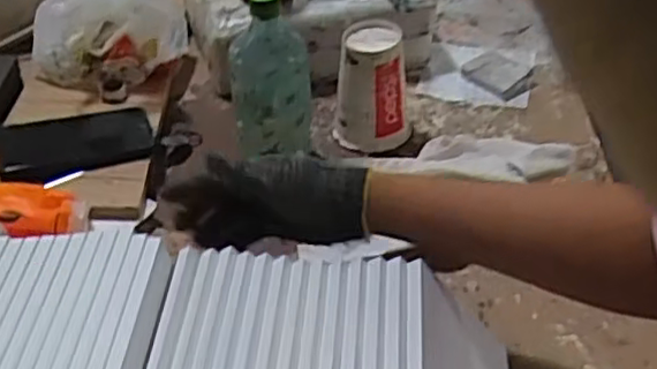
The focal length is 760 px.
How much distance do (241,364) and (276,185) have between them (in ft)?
0.474

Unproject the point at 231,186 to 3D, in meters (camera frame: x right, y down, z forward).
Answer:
(-0.076, 0.001, 0.590)

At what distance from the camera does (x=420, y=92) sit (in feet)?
3.093

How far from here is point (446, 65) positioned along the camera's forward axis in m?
0.973

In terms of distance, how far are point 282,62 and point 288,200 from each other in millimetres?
197

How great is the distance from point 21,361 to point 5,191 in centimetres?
24.8

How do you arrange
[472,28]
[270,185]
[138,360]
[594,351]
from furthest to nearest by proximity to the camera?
[472,28]
[594,351]
[270,185]
[138,360]

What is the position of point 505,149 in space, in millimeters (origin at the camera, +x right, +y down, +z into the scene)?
(175, -34, 788)

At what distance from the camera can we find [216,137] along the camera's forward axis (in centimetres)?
91.1

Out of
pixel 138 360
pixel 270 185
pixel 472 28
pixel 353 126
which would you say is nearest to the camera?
pixel 138 360

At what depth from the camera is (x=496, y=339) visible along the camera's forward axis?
668mm

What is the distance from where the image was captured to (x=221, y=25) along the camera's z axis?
0.895 meters

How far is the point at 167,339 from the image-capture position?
55.6 cm

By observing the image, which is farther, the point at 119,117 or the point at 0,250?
the point at 119,117

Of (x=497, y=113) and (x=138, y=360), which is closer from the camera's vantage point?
(x=138, y=360)

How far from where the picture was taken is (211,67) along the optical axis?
94.5 centimetres

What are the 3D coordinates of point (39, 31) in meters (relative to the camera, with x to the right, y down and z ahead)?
(-0.355, -0.188, 0.924)

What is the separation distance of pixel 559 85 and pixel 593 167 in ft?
0.441

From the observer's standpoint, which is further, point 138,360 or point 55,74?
point 55,74

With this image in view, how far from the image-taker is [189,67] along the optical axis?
1.019 meters

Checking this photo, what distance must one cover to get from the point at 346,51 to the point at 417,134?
13.8 centimetres

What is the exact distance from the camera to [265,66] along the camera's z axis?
2.439ft

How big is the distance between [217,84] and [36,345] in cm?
47.6
